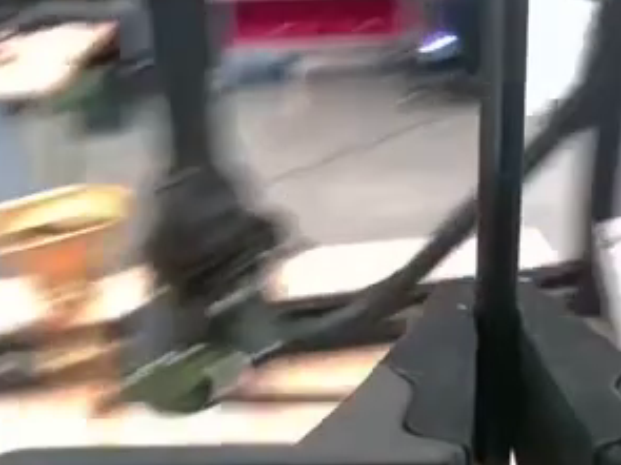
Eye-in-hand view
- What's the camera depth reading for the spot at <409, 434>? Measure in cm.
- Roughly 6.1 centimetres
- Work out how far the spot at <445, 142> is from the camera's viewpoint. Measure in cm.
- Roughly 353.9 centimetres
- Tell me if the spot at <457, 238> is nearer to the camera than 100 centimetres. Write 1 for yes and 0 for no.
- 1
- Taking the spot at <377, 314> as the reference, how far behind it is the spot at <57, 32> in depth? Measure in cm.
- Roughly 172.5 centimetres
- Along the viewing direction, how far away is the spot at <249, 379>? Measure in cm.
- Roughly 58.1 centimetres
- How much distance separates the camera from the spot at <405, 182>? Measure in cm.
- Roughly 311.7 centimetres
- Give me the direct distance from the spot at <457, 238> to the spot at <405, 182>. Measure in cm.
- Roughly 256.5 centimetres
